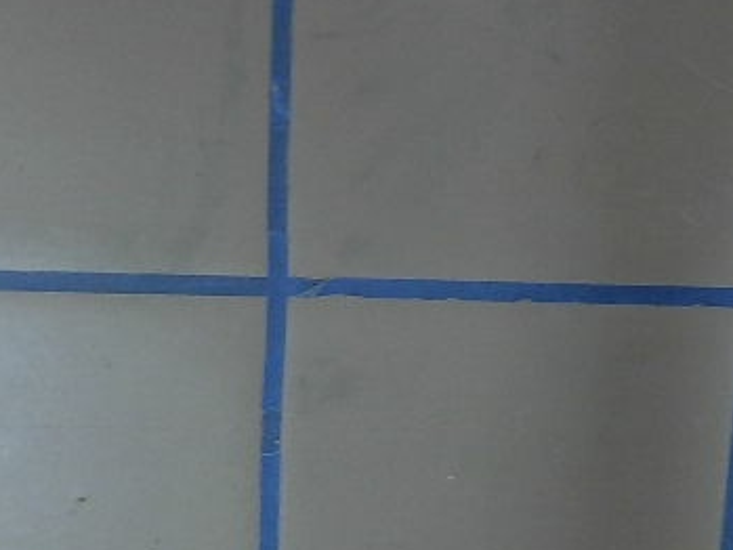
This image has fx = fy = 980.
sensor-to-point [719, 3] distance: 470 millimetres
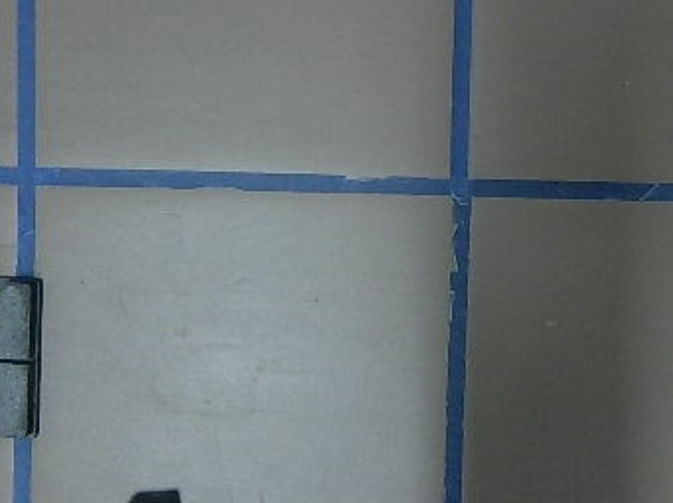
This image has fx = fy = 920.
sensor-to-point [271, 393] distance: 521 millimetres
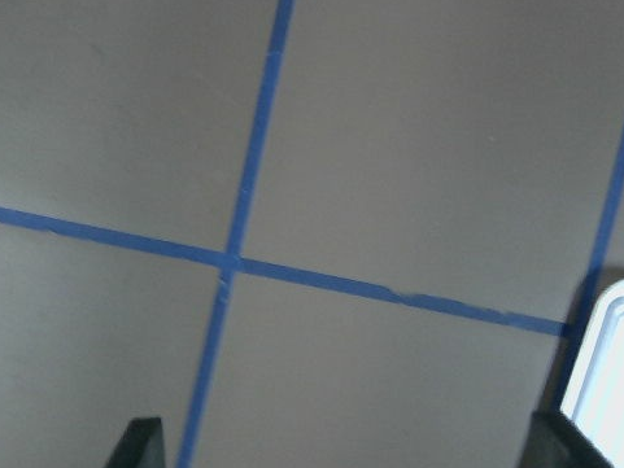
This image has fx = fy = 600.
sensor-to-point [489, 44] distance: 382 millimetres
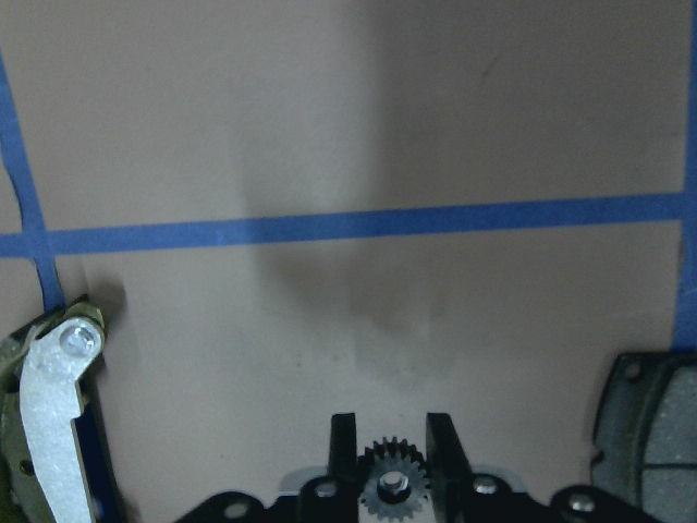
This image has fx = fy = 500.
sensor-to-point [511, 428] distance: 205 millimetres
